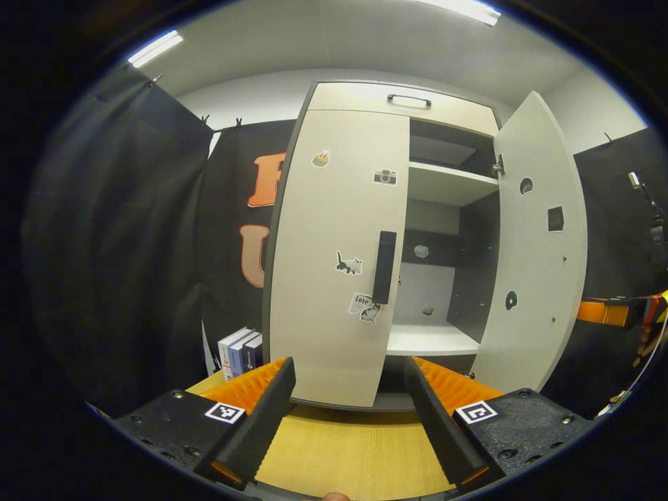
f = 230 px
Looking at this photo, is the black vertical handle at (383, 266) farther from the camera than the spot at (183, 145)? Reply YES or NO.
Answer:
NO.
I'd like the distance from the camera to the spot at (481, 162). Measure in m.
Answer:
0.497 m.
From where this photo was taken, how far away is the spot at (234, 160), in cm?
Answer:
102.5 cm.
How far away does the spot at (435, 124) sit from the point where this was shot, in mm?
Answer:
433 mm.
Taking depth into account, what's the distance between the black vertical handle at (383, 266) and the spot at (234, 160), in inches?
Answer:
42.0 in.
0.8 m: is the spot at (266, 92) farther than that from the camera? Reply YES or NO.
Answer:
YES.
